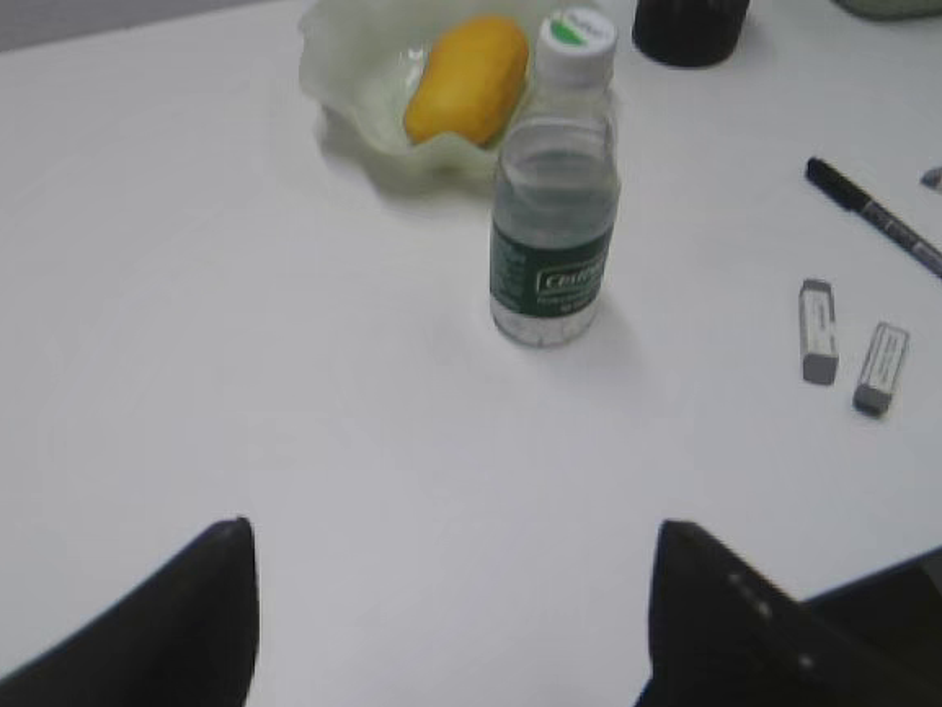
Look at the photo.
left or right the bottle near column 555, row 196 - right
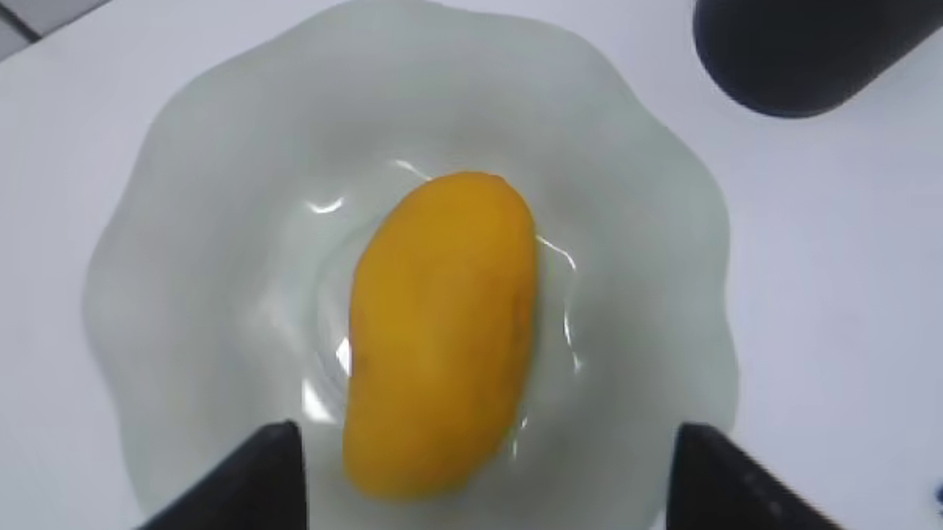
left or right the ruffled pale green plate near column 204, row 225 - left
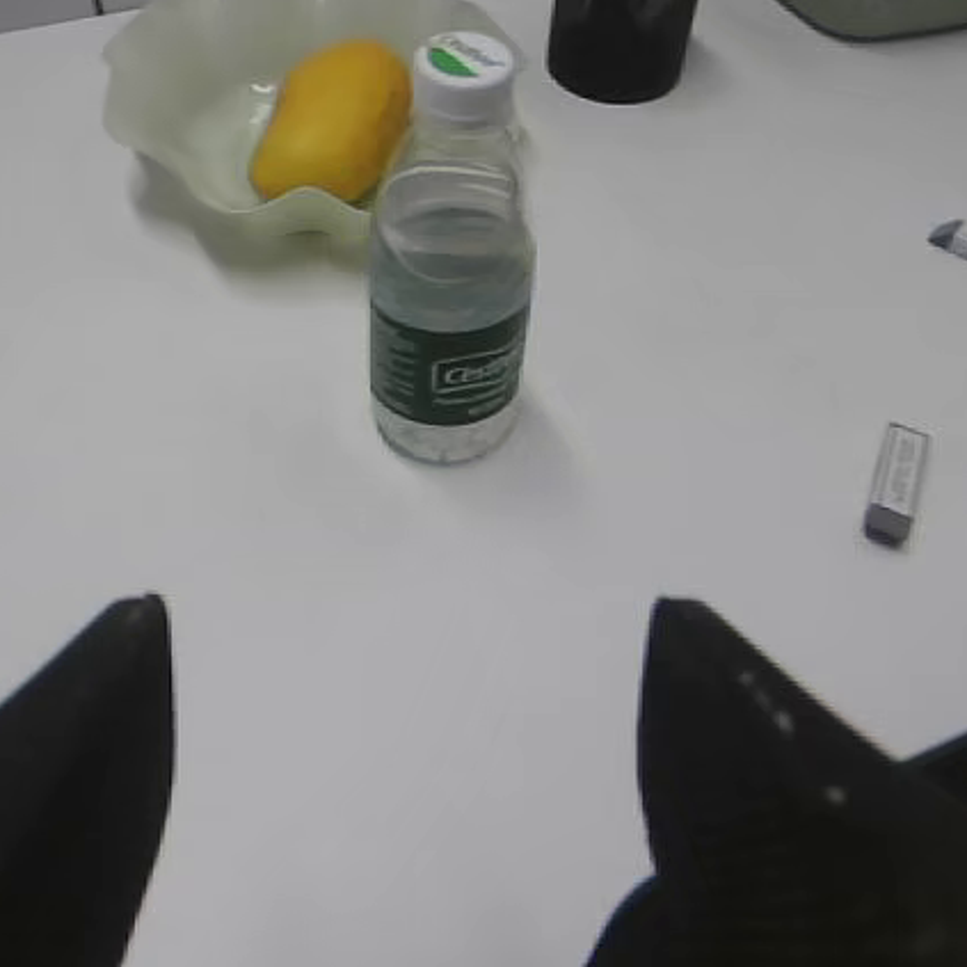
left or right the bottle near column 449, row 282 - right
